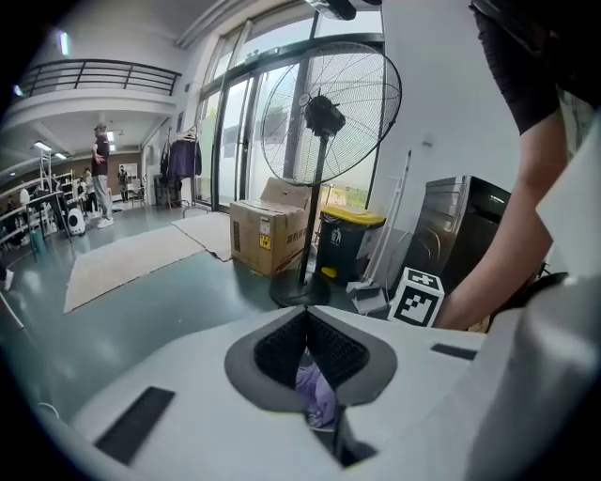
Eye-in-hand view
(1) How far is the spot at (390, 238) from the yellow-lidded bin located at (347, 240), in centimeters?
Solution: About 31.3 cm.
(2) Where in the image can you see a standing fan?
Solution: (324, 117)
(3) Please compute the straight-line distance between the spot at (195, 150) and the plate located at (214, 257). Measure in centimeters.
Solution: Not in this picture.
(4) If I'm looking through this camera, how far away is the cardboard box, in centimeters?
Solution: About 86.9 cm.
